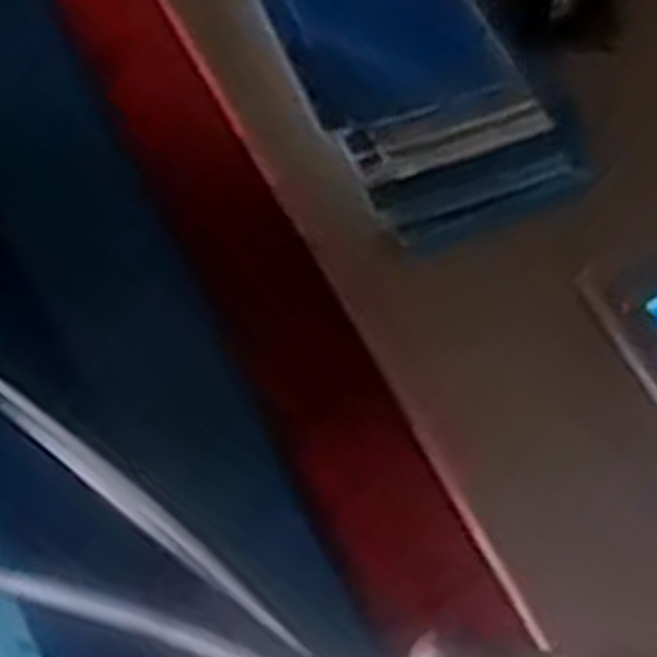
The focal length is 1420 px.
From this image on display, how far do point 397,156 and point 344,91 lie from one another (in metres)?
0.05

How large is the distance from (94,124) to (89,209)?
0.06 meters

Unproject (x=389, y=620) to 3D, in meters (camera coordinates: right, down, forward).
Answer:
(0.027, 0.130, 0.633)

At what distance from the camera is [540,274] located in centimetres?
68.1

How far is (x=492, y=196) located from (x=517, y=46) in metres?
0.09

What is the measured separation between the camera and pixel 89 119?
0.73m

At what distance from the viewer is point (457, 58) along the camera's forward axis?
0.71 meters

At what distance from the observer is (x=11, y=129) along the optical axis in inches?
28.84

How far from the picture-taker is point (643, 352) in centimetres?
65.7

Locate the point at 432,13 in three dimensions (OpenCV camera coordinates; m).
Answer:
(0.053, -0.160, 0.723)

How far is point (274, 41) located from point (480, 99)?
4.37 inches

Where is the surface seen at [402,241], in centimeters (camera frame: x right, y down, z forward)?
(3.5, -4.1, 67.9)

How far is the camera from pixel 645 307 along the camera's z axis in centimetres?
67.1

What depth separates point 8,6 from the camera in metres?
0.77

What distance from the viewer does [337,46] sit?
716 mm

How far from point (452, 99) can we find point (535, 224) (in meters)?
0.08

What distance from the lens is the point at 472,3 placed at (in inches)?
28.43

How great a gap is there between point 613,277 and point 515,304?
0.05 metres
